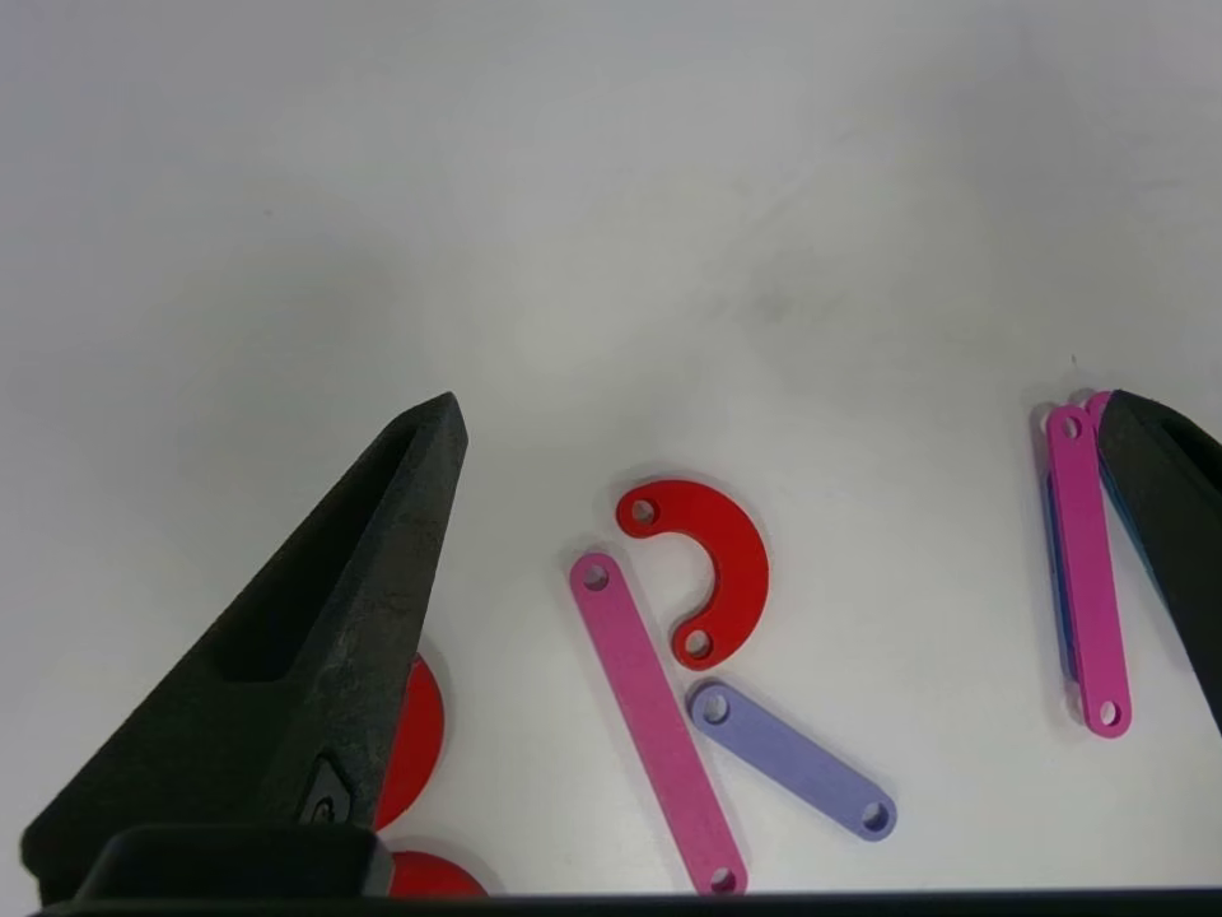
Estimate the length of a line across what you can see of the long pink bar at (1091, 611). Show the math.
Physical size ~ 13.0 cm
Edges: (1065, 405), (1108, 736)
Size in pixels = sqrt((1108 - 1065)**2 + (736 - 405)**2) = 334 px
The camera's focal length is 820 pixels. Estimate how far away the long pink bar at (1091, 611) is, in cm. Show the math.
Distance from the camera = focal length * physical size / size in pixels = 820 * 13.0 / 334 = 31.9 cm
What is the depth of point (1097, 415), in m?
0.33
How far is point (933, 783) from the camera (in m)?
0.31
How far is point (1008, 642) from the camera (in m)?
0.32
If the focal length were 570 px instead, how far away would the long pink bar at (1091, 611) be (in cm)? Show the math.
Distance from the camera = focal length * physical size / size in pixels = 570 * 13.0 / 334 = 22.2 cm
